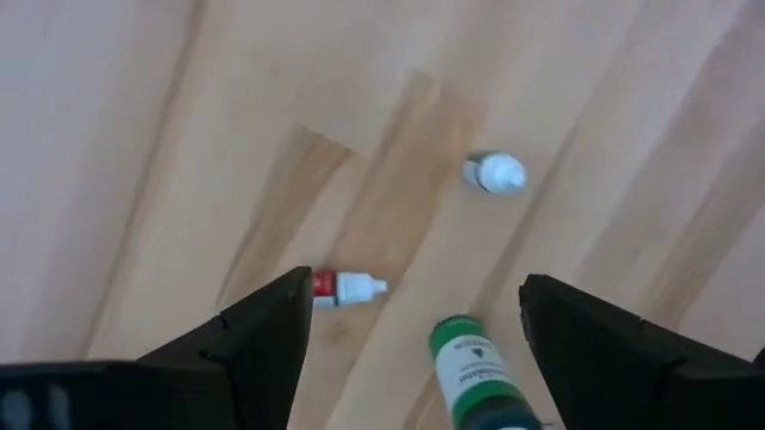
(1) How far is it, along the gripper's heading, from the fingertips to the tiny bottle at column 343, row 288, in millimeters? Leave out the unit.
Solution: 76
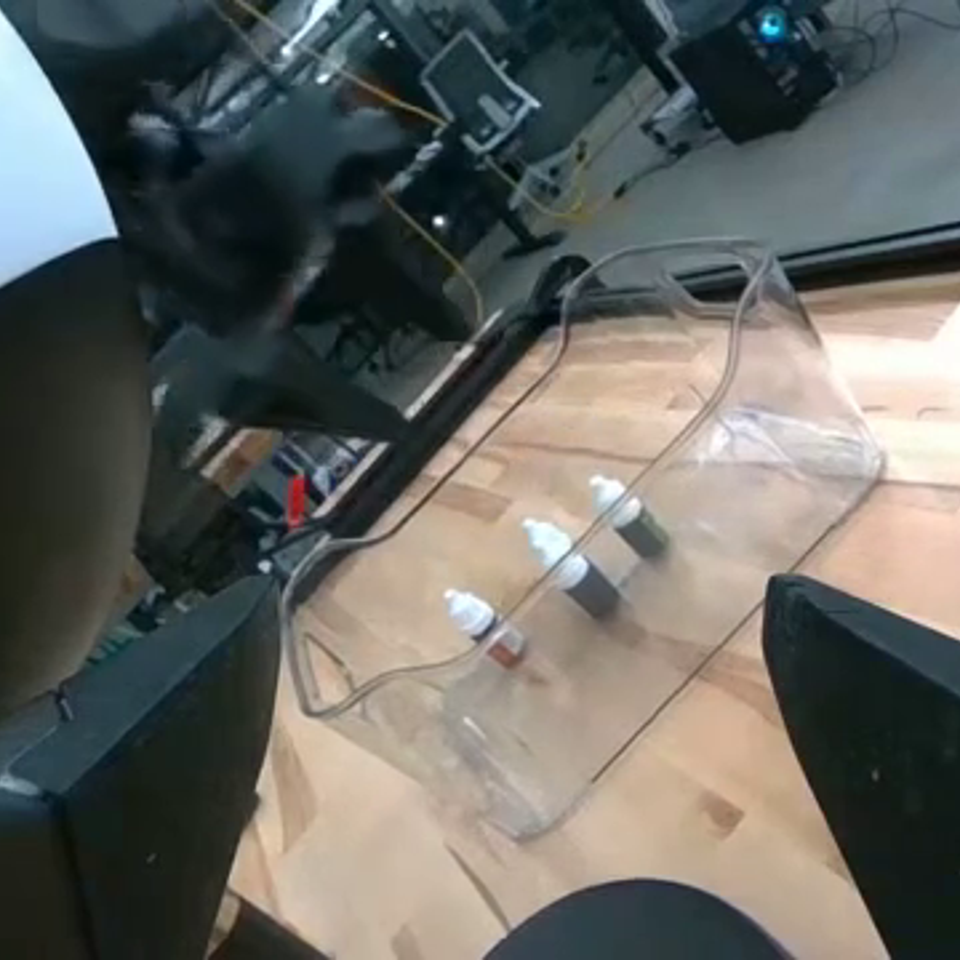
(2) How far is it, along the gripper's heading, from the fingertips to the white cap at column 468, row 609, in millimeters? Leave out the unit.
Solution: 299
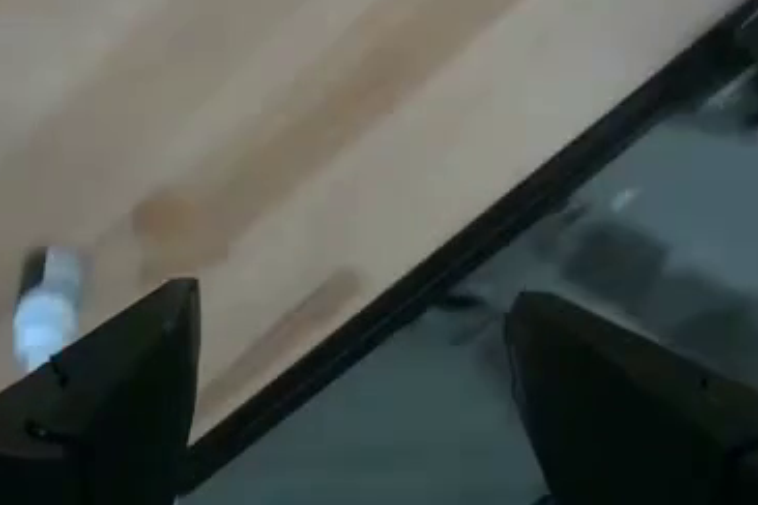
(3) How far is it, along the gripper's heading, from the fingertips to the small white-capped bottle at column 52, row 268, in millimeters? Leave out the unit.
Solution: 103
